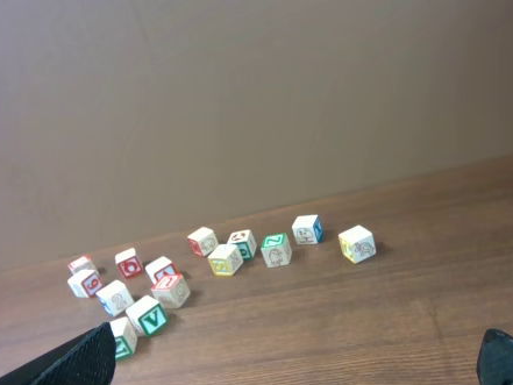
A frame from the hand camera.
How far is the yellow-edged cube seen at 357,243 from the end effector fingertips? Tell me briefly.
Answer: Looks like 34.8 centimetres.
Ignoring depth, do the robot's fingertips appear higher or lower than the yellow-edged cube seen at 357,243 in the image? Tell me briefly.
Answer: In the image, the robot's fingertips appear lower than the yellow-edged cube seen at 357,243.
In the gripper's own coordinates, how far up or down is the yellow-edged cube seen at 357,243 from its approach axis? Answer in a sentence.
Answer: Move the gripper 14.7 centimetres down.
